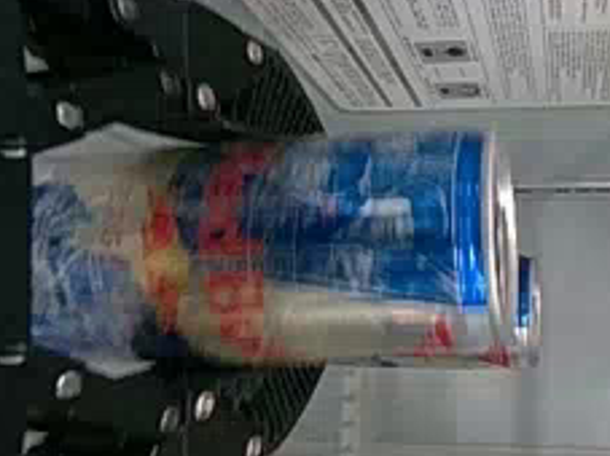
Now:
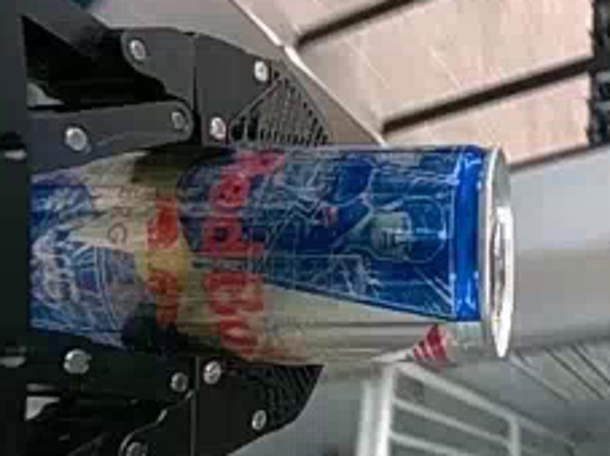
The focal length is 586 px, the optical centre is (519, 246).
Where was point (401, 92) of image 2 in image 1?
out of view
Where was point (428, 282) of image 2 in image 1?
moved
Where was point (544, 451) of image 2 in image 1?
hidden
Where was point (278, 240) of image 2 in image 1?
moved
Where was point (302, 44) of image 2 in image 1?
out of view
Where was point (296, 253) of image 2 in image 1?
moved
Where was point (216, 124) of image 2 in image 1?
moved
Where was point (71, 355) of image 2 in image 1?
on the gripper
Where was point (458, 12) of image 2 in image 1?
out of view
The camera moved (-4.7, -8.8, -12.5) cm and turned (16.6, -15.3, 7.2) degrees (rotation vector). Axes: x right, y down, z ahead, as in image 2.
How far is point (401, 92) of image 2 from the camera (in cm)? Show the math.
Match in image 1: out of view, so can't triangulate
Depth ≈ 147.4 cm
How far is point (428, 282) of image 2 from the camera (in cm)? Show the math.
Match in image 1: it moved, so can't triangulate
Depth ≈ 12.7 cm
